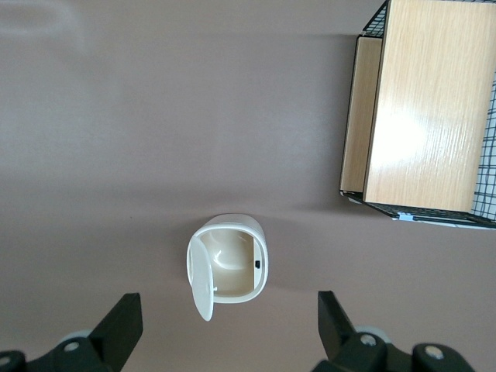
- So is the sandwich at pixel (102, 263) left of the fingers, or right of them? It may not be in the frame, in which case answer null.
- null
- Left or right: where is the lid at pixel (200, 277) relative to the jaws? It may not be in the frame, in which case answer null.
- left
